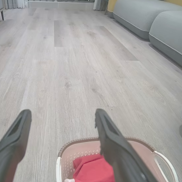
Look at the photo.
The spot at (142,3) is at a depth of 208.9 centimetres.
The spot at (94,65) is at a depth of 135.2 centimetres.
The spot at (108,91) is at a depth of 104.9 centimetres.
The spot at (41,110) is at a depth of 82.3 centimetres.
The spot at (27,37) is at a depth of 179.9 centimetres.
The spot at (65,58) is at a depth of 140.9 centimetres.
